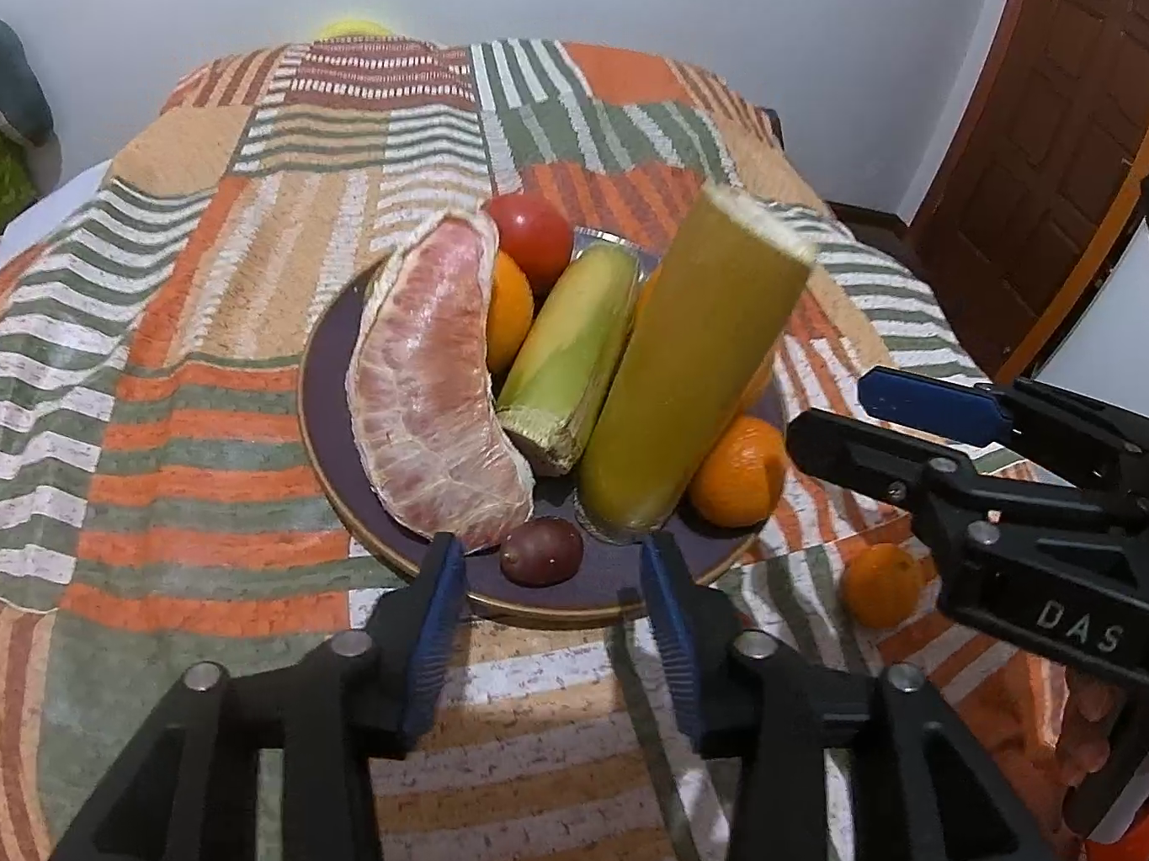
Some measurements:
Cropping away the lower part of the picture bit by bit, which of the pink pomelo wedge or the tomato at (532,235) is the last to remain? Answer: the tomato
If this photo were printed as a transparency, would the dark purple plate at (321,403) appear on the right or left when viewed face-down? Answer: right
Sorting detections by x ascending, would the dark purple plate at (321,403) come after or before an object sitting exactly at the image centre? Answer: before
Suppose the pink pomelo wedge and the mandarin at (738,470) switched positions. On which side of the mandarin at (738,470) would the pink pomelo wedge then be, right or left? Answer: right
